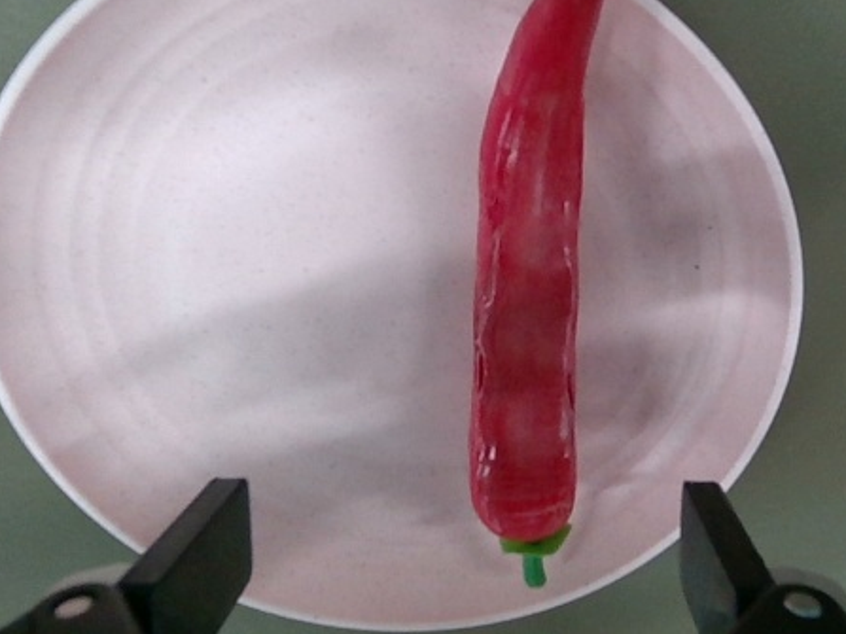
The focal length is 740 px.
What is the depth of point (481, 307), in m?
0.17
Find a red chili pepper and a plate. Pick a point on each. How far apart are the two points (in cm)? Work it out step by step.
Red chili pepper: pixel (532, 146), depth ≈ 15.4 cm
Plate: pixel (220, 211), depth ≈ 18.8 cm
Difference in the image plane ≈ 8.0 cm
Depth difference = 18.8 - 15.4 = 3.4 cm
Total distance = √(difference in the image plane² + depth difference²) = √(8.0² + 3.4²) = 8.7 cm
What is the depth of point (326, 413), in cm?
21.2
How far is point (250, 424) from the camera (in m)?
0.21
